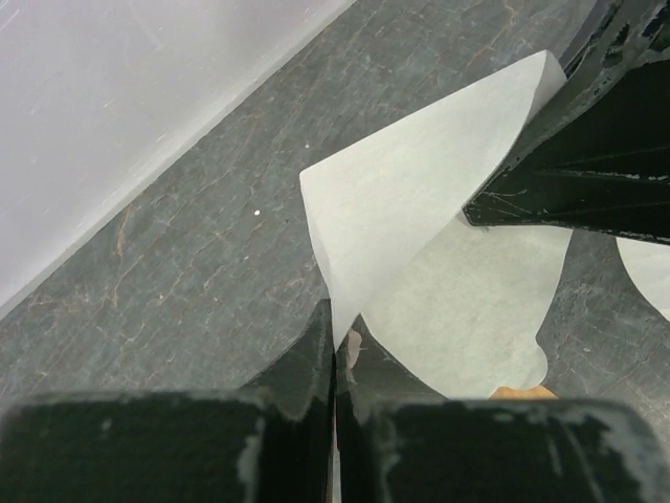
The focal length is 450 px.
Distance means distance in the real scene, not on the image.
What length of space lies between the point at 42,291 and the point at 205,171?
0.293 m

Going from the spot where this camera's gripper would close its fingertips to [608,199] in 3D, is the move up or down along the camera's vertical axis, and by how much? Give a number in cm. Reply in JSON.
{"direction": "up", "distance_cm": 3.4}

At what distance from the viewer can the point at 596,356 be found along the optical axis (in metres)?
0.373

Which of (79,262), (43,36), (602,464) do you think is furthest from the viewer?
(79,262)

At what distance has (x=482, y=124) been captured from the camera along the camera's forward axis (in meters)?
0.128

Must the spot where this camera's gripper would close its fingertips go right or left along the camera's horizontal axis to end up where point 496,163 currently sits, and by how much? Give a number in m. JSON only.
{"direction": "right", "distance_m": 0.047}

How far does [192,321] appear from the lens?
0.528 metres

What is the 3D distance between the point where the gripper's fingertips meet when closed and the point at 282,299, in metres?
0.350

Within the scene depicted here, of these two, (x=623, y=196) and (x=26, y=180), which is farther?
(x=26, y=180)

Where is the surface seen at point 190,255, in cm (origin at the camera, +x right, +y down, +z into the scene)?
(-17.7, 0.4, 55.4)

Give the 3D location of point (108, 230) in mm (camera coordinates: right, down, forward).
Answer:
(-308, -29, 617)

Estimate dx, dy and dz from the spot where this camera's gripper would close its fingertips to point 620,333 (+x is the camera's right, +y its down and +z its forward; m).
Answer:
(0.237, 0.049, 0.222)

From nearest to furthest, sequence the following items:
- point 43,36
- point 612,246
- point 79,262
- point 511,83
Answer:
point 511,83
point 612,246
point 43,36
point 79,262

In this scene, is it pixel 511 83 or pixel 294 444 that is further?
pixel 511 83

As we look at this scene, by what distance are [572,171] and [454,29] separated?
44.9 centimetres

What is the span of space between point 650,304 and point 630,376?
6.2cm

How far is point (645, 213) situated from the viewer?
0.415 feet

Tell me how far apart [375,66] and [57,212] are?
1.488 ft

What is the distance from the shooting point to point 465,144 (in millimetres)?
133

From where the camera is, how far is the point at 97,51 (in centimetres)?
48.6

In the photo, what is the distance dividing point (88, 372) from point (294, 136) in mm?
387

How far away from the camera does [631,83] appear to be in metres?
0.099

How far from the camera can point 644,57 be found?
0.090 meters

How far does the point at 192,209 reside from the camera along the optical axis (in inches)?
22.59

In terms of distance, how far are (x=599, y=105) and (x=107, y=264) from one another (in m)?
0.615

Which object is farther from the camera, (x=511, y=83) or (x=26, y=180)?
(x=26, y=180)

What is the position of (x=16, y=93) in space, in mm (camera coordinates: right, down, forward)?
(-333, -164, 474)
